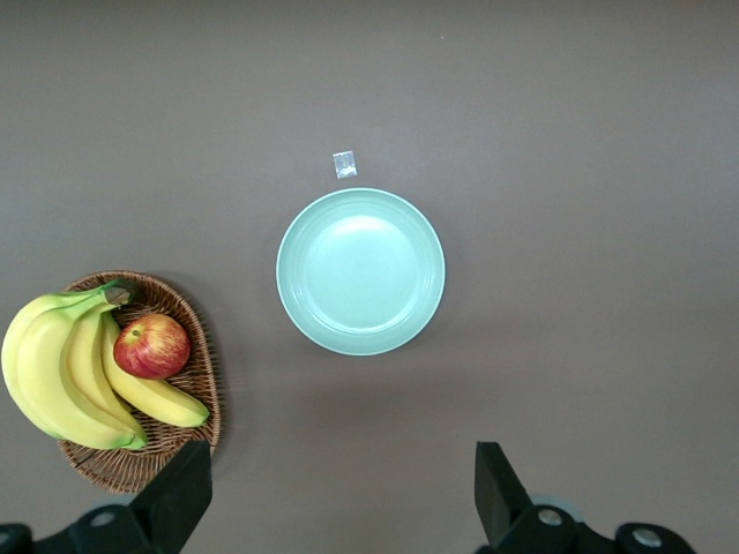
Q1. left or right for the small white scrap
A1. left

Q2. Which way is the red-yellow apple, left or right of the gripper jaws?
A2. left

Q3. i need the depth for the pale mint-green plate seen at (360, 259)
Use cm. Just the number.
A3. 54.2

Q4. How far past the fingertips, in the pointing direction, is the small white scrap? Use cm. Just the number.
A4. 38.6

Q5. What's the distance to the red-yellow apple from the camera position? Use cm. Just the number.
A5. 49.3

